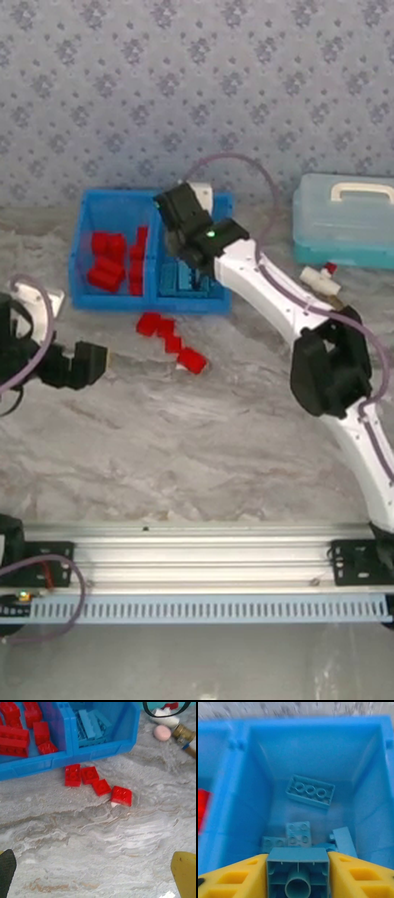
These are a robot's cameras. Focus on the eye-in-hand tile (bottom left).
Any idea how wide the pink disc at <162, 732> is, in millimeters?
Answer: 51mm.
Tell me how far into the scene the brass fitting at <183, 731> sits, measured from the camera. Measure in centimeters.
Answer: 45.5cm.
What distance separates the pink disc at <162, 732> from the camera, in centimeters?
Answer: 45.1cm.
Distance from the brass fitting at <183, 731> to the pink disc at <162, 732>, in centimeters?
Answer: 6.4cm.
